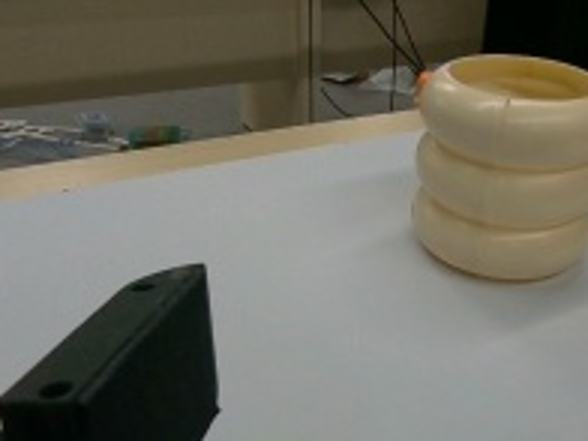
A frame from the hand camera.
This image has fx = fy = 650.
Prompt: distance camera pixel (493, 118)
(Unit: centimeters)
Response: Maybe 28.7 cm.

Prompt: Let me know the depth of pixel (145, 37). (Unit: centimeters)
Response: Roughly 158.8 cm.

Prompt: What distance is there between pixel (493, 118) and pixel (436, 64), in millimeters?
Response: Just about 1563 mm.

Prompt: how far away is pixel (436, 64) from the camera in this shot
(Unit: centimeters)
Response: Depth: 177.2 cm.

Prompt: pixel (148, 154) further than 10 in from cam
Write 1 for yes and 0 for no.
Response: 1

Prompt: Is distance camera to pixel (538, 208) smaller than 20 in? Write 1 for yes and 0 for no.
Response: 1

